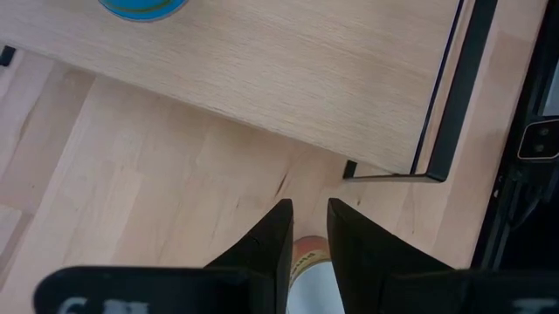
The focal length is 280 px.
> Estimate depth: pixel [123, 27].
Around 17.5 centimeters.
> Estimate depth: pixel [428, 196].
Around 32.3 centimeters.
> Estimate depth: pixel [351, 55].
Around 17.9 centimeters.
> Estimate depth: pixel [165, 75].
Around 17.4 centimeters.
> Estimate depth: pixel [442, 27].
Around 18.2 centimeters.
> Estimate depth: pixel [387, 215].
Around 31.9 centimeters.
